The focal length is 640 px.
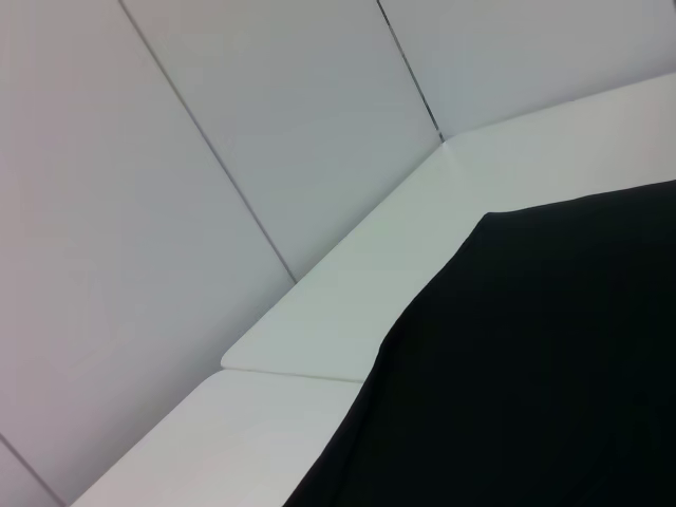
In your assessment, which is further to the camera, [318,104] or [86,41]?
[318,104]

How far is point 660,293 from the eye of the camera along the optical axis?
0.473 m

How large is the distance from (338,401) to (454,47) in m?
0.644

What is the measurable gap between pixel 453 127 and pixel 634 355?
720 millimetres

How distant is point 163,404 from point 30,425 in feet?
0.503

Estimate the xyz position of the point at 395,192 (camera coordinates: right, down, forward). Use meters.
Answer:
(0.082, -0.101, 1.026)

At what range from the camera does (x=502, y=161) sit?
2.932 ft

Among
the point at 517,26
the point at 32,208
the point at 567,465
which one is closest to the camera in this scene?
the point at 567,465

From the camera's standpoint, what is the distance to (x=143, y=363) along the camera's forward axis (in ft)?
2.636

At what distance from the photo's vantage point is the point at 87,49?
0.754 meters

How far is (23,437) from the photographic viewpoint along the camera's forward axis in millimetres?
725

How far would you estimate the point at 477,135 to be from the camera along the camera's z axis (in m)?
1.053

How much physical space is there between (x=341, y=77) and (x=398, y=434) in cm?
64.5

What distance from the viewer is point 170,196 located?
32.28 inches

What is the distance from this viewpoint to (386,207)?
0.987 m

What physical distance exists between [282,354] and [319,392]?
0.413 ft

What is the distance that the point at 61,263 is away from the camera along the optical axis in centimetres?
74.4

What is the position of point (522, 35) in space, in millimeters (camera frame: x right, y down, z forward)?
(256, -316, 927)

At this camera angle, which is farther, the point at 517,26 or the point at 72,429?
the point at 517,26

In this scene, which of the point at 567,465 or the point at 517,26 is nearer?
the point at 567,465

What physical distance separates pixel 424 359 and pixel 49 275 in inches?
17.69

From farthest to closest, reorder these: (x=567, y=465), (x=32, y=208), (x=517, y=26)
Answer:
(x=517, y=26)
(x=32, y=208)
(x=567, y=465)

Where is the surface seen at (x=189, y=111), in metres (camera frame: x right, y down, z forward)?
(-0.200, -0.187, 0.833)
